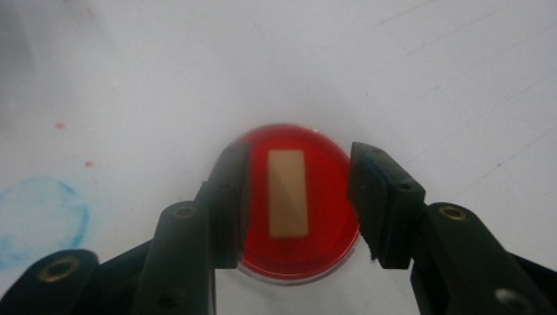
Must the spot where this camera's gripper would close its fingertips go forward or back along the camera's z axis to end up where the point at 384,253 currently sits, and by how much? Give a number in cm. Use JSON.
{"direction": "back", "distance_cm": 3.4}

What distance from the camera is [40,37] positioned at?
17.3 cm

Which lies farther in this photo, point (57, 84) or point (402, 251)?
point (57, 84)

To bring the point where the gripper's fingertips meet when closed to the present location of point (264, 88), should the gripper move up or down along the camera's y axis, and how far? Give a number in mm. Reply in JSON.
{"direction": "up", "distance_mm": 49}

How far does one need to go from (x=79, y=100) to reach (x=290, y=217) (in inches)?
5.40

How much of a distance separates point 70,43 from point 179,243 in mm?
178

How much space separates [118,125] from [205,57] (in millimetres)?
66

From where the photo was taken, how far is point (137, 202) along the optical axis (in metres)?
0.147

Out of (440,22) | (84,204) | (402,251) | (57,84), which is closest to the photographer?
(402,251)

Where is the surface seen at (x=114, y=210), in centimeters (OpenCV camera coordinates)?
(-8.3, 2.7, 14.5)

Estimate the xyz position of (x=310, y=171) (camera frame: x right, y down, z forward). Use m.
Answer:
(0.017, 0.007, 0.147)

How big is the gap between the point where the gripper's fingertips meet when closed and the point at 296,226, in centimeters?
3.5

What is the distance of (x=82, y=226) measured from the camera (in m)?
0.141

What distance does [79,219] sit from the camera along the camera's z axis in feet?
0.465

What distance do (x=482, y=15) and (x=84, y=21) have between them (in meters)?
0.280

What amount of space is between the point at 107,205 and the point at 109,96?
64mm

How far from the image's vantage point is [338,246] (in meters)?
0.135

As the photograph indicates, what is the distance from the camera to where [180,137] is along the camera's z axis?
0.526ft

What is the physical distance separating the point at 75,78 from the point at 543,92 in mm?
302

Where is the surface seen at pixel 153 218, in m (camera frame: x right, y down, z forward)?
(-0.064, 0.031, 0.145)

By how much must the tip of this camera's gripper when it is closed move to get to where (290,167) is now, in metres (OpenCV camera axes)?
(-0.002, -0.001, 0.032)

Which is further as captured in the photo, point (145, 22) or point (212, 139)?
point (145, 22)

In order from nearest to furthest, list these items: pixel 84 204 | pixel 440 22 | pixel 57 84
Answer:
pixel 84 204 → pixel 57 84 → pixel 440 22

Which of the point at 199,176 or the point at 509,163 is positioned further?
the point at 509,163

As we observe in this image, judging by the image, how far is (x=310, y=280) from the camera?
0.139 m

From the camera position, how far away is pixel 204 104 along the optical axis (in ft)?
0.552

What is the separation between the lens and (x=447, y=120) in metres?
0.180
